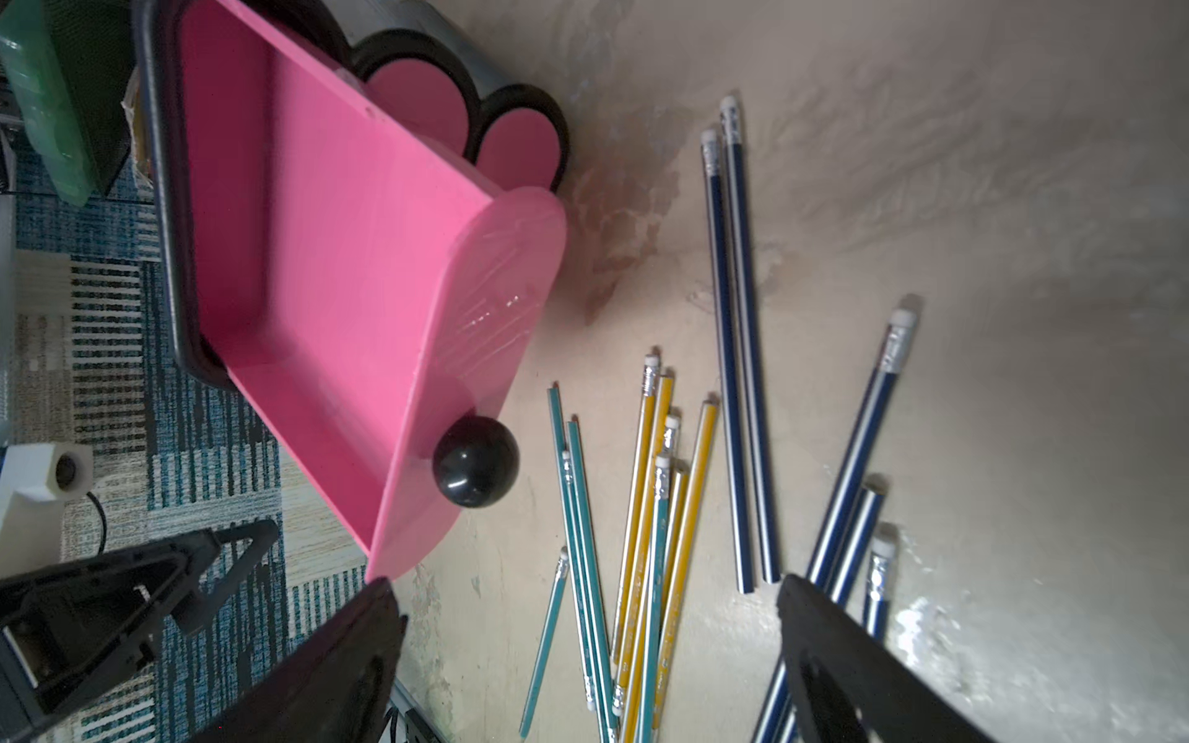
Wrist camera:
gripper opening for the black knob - 0.030 metres
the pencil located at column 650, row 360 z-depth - 0.215 metres
